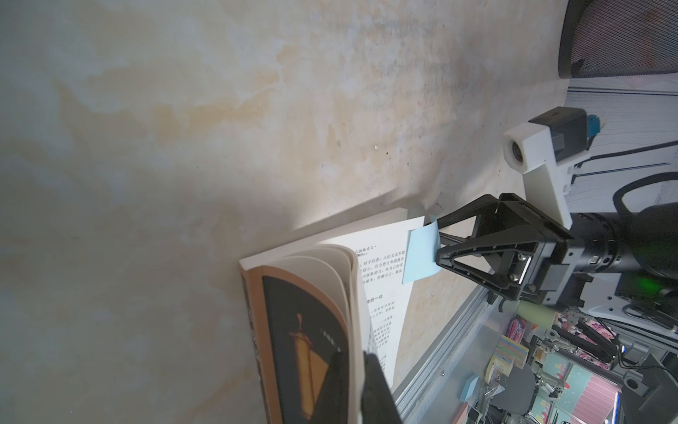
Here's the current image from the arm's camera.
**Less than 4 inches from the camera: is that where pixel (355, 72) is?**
no

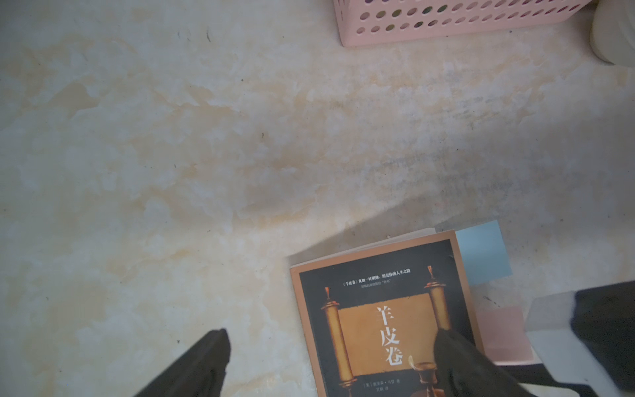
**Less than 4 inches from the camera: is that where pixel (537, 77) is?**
no

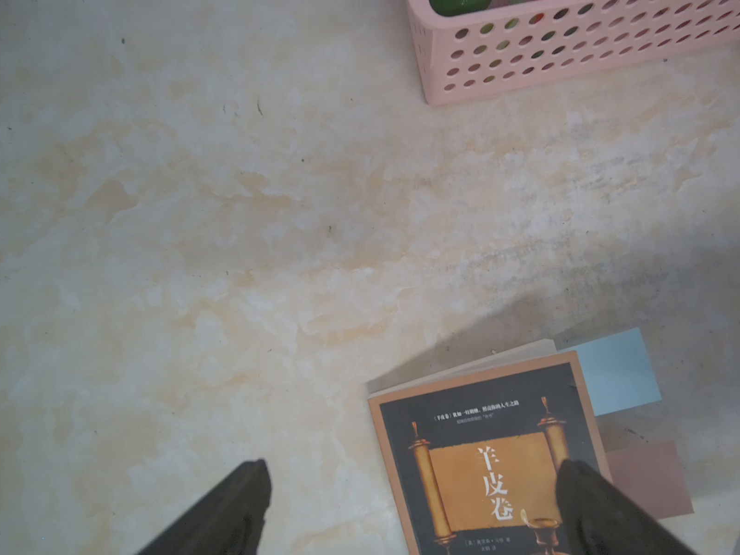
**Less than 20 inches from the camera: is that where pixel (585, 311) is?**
yes

